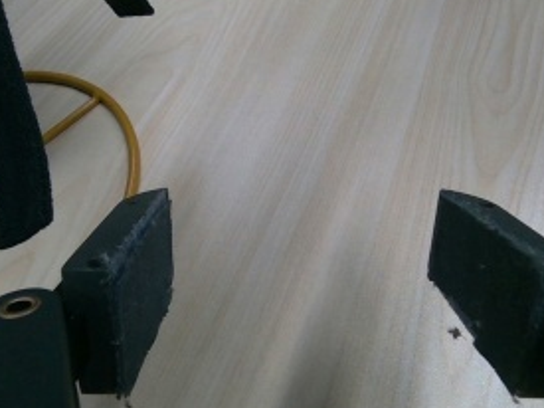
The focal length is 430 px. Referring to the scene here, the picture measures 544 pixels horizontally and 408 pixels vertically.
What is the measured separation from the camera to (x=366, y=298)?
15.8 cm

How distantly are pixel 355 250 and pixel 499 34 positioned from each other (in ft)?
0.489

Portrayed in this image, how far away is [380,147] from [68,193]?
0.465ft

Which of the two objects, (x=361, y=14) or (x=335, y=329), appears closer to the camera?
(x=335, y=329)

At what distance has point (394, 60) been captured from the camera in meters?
0.219

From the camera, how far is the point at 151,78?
22.4 cm

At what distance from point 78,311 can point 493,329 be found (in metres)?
0.075

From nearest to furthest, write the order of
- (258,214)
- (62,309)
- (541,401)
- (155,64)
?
1. (62,309)
2. (541,401)
3. (258,214)
4. (155,64)

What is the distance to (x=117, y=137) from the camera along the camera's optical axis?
0.205 meters

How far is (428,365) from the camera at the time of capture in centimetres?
14.5

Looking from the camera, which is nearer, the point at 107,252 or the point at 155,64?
the point at 107,252

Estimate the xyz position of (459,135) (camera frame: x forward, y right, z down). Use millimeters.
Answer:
(192, 84, -31)

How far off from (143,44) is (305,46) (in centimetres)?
9.2

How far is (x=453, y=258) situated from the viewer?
9.5cm

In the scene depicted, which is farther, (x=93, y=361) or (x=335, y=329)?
(x=335, y=329)

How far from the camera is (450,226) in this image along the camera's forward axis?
96mm

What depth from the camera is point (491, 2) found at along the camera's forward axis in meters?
0.237

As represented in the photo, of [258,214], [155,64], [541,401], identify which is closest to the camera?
[541,401]

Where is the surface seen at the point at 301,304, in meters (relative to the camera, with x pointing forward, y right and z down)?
(0.158, 0.011, 0.037)

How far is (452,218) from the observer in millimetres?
95

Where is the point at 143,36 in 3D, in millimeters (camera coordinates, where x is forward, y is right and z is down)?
(243, -74, -97)
